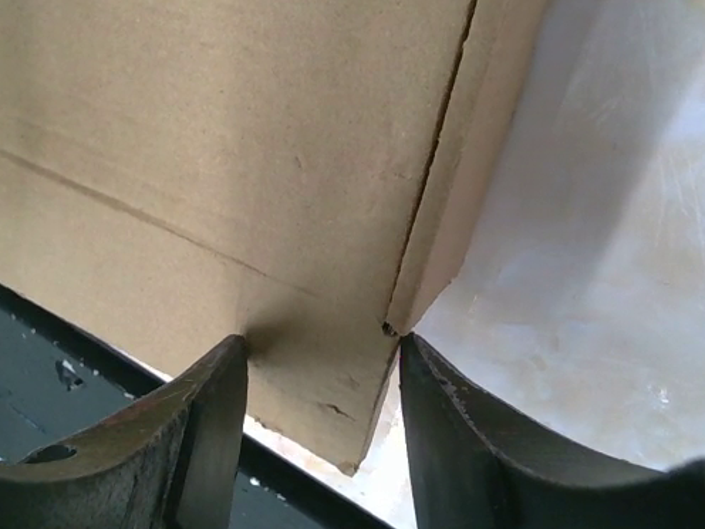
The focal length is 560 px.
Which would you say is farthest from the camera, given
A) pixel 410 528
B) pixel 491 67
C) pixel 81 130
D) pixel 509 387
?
pixel 410 528

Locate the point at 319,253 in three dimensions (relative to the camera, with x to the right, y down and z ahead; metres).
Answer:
(-0.008, -0.002, 0.126)

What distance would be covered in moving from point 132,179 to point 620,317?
0.443ft

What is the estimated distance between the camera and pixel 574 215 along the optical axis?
0.148 metres

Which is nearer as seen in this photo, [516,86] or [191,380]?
[191,380]

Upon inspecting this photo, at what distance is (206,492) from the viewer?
0.094 meters

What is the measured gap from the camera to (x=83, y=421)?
0.290 meters

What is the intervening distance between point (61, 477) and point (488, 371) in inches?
5.42

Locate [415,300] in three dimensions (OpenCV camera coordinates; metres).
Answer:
(0.014, 0.008, 0.121)

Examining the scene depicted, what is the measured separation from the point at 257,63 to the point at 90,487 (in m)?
0.091

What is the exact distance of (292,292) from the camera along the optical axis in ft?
0.436

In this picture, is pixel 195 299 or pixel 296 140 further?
pixel 195 299

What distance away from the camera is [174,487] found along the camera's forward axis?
0.075 m

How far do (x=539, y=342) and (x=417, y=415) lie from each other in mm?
63

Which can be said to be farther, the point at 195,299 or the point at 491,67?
the point at 195,299

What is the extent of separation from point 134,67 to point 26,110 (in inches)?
1.84

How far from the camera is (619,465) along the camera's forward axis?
0.070m

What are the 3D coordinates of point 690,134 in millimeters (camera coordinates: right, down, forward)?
(78, -30, 130)

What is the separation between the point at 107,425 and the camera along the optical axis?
8.6 cm

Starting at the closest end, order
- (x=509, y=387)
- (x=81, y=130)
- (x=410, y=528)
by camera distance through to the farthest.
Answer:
(x=81, y=130) → (x=509, y=387) → (x=410, y=528)

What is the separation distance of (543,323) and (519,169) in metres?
0.045

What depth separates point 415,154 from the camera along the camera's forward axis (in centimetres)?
10.8

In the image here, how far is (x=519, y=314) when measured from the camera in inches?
6.43
